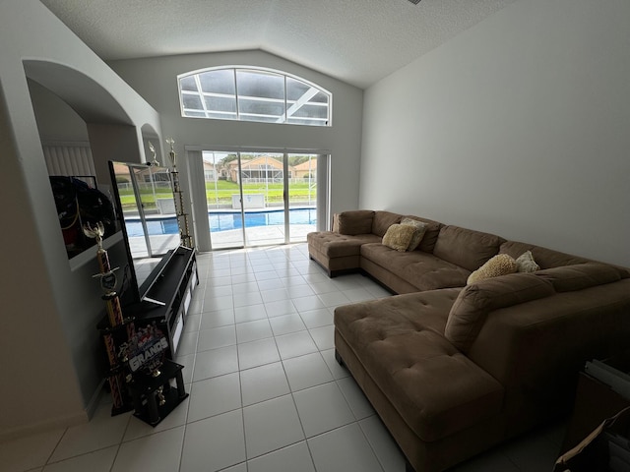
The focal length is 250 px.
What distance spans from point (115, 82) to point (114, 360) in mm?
2493

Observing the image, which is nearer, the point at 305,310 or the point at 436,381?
the point at 436,381

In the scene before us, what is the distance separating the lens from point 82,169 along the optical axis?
145 inches

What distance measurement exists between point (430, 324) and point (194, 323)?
85.1 inches

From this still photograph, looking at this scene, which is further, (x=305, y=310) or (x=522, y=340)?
(x=305, y=310)

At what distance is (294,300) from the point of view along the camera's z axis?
9.70 feet

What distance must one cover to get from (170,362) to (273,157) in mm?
3971

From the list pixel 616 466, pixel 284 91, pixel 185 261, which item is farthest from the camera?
pixel 284 91

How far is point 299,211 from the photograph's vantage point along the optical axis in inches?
246

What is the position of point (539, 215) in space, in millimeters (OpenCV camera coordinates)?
(2127, -191, 2391)

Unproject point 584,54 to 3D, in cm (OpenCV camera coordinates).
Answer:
(213, -143, 200)

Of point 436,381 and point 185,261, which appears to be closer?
point 436,381

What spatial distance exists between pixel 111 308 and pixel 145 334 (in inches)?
10.0

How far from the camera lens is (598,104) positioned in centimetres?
195

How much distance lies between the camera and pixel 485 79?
9.07 ft

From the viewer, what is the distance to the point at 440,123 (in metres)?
3.38

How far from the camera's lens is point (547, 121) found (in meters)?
2.26

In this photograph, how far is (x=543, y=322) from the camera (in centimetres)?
115

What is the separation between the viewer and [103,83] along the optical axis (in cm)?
216

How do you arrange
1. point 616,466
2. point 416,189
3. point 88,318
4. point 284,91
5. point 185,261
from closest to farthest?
point 616,466 → point 88,318 → point 185,261 → point 416,189 → point 284,91

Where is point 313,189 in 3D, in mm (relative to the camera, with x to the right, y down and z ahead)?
(-32, -1003, 5426)

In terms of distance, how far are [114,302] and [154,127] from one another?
3118 millimetres

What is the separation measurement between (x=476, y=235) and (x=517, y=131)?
1.09 m
